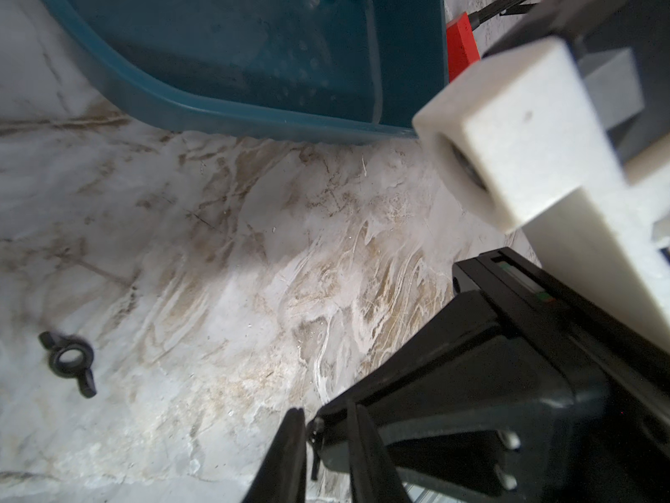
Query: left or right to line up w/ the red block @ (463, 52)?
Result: right
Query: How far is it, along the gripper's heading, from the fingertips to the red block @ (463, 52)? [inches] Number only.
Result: 12.4
